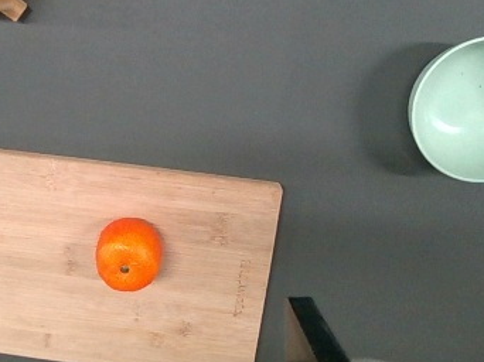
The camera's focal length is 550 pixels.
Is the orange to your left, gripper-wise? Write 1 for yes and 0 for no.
1
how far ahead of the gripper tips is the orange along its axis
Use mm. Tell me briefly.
356 mm from the fingertips.
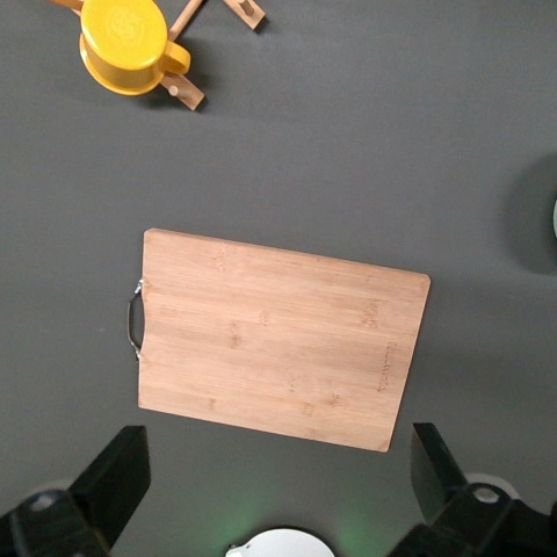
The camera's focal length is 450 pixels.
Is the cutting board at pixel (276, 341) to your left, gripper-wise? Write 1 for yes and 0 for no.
1
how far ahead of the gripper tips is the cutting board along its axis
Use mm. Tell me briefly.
375 mm from the fingertips.
